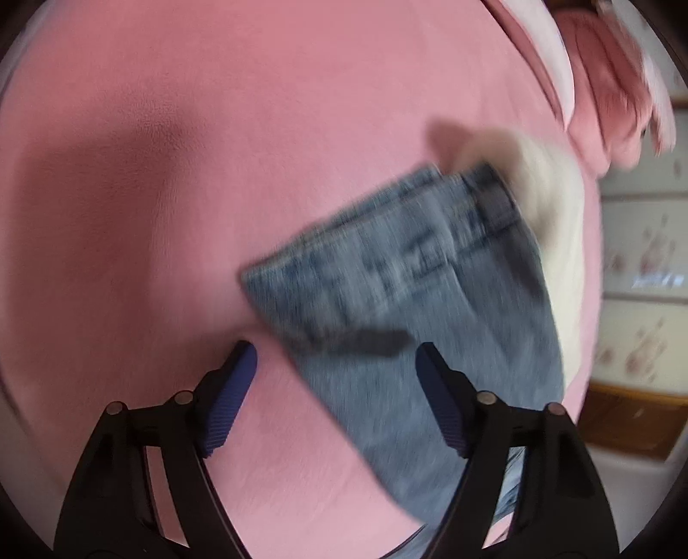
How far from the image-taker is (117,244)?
0.312 ft

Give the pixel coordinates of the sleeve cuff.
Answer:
[413,275]

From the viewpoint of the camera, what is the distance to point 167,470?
40 mm
